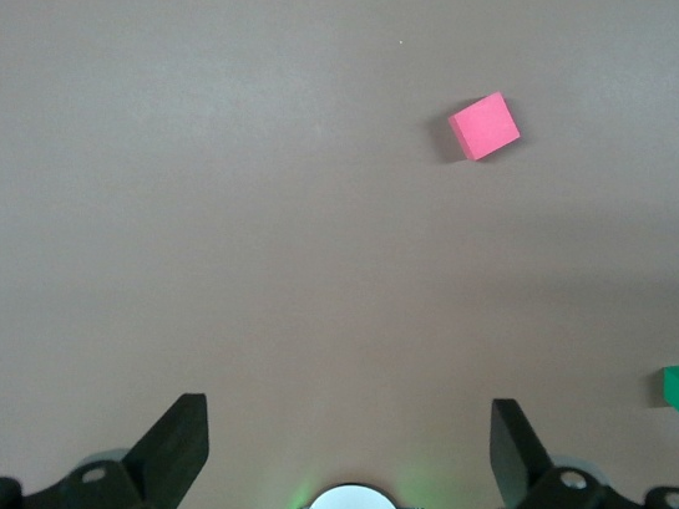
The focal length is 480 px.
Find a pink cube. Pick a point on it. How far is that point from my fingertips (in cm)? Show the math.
Where the fingertips would meet: at (349, 425), depth ≈ 16.4 cm
Pink cube: at (482, 126), depth ≈ 57.0 cm
Ahead = object depth − fingertip depth = 57.0 − 16.4 = 40.6 cm
Right of the fingertips ≈ 13.2 cm
Down from the fingertips ≈ -20.0 cm
Straight-line distance = √(ahead² + right² + down²) = √(40.6² + 13.2² + (-20.0)²) = 47.1 cm
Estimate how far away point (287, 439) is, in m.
0.719
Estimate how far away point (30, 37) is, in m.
0.616
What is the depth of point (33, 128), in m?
0.639
